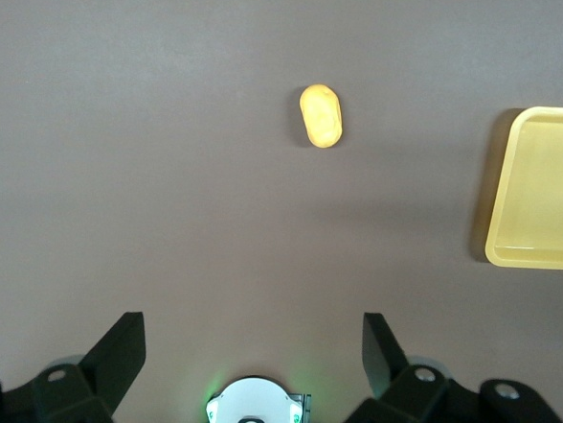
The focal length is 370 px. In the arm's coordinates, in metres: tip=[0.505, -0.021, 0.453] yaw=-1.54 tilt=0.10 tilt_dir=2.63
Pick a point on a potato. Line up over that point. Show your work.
Potato: at (321, 116)
Going straight down, the gripper lands at: (286, 186)
Error right in the picture: about 0.054 m
Error up in the picture: about 0.110 m
Picture right, in the arm's axes = (cos(yaw), sin(yaw)) = (cos(-1.54), sin(-1.54)) = (0.031, -1.000)
Picture up, in the arm's axes = (-sin(yaw), cos(yaw)) = (1.000, 0.031)
Move = error right * picture right + error up * picture up = 0.054 * (0.031, -1.000) + 0.110 * (1.000, 0.031) = (0.112, -0.051) m
Target = tip + move = (0.505, -0.021) + (0.112, -0.051) = (0.617, -0.072) m
Distance to move = sqrt(0.112^2 + (-0.051)^2) = 0.123 m
Already lined up (within 0.02 m)? 0.123 >= 0.02, so no
